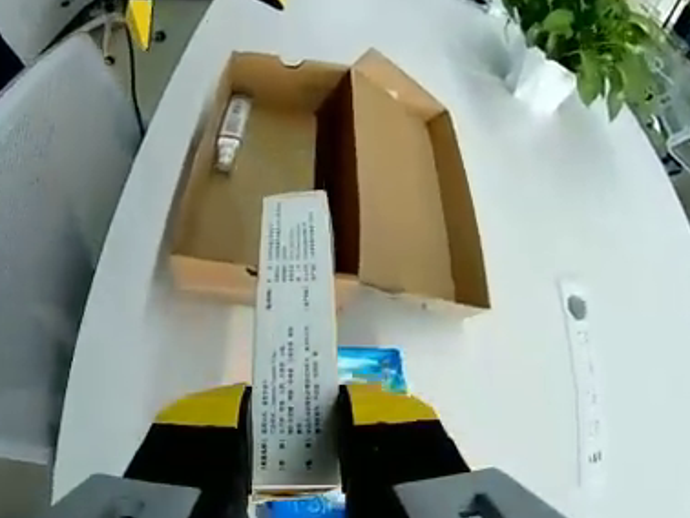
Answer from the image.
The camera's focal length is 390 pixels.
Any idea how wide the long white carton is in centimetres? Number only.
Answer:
2.7
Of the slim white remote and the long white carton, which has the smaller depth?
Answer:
long white carton
